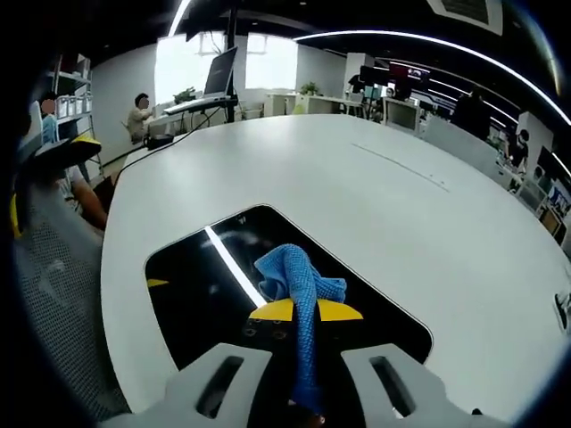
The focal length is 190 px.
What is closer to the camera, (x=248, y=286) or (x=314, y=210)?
(x=248, y=286)

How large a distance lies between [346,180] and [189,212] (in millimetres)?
236

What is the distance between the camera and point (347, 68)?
5.033 meters

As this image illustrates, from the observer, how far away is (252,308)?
0.119 metres

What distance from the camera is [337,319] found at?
0.078m

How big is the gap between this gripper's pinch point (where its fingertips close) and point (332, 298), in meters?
0.018

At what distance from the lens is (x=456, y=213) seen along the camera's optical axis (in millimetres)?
244

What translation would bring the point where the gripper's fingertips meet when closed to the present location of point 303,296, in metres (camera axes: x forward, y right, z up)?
(-0.028, -0.008, 0.009)

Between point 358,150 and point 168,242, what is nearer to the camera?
point 168,242

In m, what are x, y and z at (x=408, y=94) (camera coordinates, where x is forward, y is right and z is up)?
(1.439, 1.183, 1.282)

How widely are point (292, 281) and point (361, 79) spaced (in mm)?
4572

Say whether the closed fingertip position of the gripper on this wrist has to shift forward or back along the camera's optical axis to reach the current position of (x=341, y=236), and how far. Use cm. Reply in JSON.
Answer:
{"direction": "forward", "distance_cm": 6.1}

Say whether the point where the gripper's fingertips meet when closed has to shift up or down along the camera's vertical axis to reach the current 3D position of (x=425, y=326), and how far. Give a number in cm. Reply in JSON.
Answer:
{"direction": "down", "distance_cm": 3.4}

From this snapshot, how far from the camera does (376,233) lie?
19.6 centimetres

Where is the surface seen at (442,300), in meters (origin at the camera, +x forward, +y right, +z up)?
(0.124, 0.137, -0.081)

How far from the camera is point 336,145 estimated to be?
448mm

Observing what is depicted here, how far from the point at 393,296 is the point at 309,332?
3.62 inches

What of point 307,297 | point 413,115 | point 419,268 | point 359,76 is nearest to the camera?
point 307,297

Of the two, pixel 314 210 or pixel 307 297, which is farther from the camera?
pixel 314 210

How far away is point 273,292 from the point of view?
12.8 centimetres

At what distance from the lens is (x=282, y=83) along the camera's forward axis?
437.3 cm

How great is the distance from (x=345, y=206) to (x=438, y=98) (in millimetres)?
6087

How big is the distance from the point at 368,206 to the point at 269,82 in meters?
5.434

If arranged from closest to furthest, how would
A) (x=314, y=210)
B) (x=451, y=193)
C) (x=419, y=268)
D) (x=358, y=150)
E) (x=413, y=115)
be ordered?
(x=419, y=268)
(x=314, y=210)
(x=451, y=193)
(x=358, y=150)
(x=413, y=115)

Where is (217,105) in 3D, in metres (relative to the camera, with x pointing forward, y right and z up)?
(0.671, -0.355, 0.483)

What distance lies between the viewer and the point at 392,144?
54.1 centimetres

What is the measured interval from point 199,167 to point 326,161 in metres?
0.243
